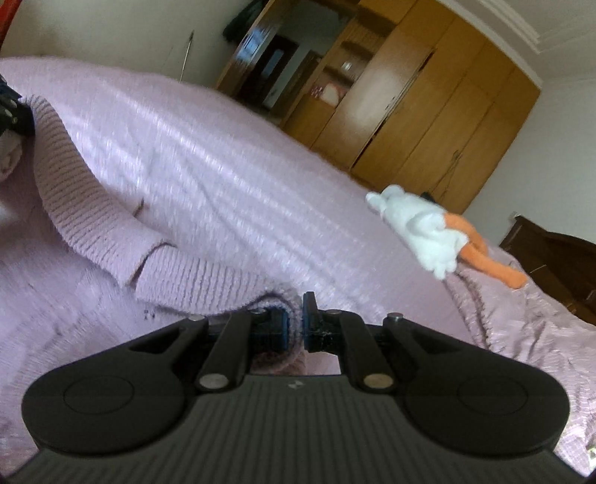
How far is pixel (390, 127) away from pixel (250, 219), in cm? Round it. 239 cm
What's the spatial distance between pixel (233, 148) and pixel (329, 419), in cm? Round it. 70 cm
Given pixel (409, 170) and pixel (98, 107), return the one closer to the camera. pixel (98, 107)
Estimate the camera's range to pixel (233, 148). Give it in cm. Round it. 67 cm
Pixel (390, 127) further away than pixel (103, 37)? yes
quick q: pixel (250, 219) farther from cam than pixel (329, 419)? yes
